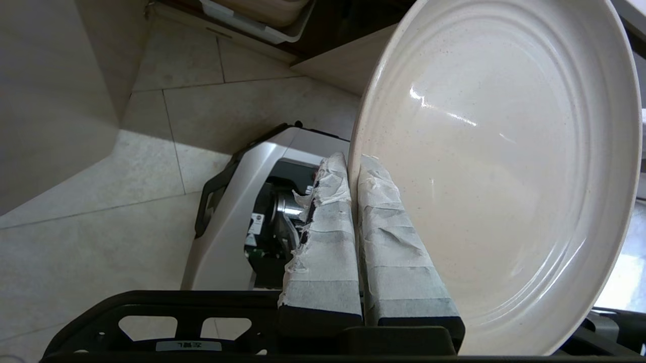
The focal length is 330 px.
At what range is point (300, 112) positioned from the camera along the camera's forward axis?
3.659 ft

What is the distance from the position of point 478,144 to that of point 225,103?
973 millimetres

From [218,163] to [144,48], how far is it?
38.0 cm

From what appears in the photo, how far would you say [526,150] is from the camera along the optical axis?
178mm

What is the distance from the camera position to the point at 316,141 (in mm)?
886

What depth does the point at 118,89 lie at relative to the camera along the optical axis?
2.465 ft

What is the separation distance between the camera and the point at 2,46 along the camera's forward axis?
1.052 ft

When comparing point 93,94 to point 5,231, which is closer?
point 93,94

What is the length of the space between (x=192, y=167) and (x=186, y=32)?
0.401 metres

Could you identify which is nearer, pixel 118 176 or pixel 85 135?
pixel 85 135

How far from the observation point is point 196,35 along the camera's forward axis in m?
0.958

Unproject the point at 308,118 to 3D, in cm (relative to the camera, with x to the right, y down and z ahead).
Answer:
(-5.4, -23.6, 112.5)

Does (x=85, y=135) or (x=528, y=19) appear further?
(x=85, y=135)

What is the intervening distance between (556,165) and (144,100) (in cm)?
103.6

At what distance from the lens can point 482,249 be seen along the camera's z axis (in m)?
0.177

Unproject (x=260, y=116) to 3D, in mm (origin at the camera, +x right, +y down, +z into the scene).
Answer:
(-207, -234, 1073)

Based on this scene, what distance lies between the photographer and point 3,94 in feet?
1.137

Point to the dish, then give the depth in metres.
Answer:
[504, 167], 0.176 metres
